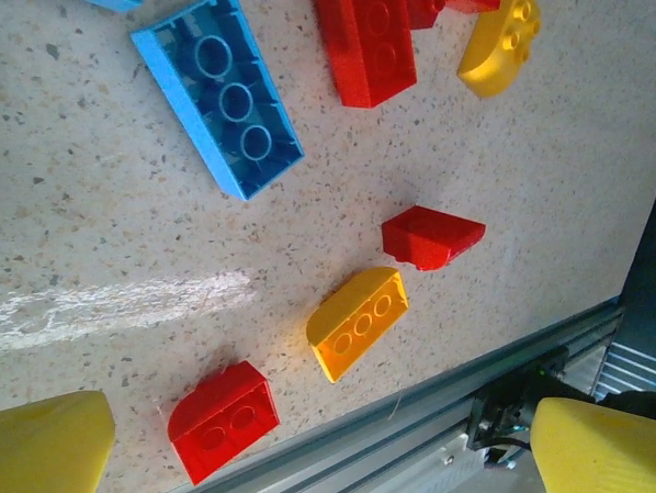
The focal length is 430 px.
Prompt: With pixel x growing to the right, is the gripper's x-coordinate smaller or larger than the red brick seen at x=224, y=419's in the camera image? Format: JSON
Response: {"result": "larger"}

Prompt: Packing a shelf left to right in the order shown in the photo, does the orange brick seen at x=358, y=323 go in before or after the blue brick seen at x=218, y=97? Format: JSON
Response: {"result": "after"}

Prompt: Suppose the picture is mirrored top-to-bottom. Is the blue brick seen at x=218, y=97 then to the left or right of the orange brick seen at x=358, y=323? Format: JSON
Response: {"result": "left"}

Prompt: If grasping right here misses the red brick seen at x=224, y=419, should the retry be further to the left or right in the camera view? Format: JSON
Response: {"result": "left"}

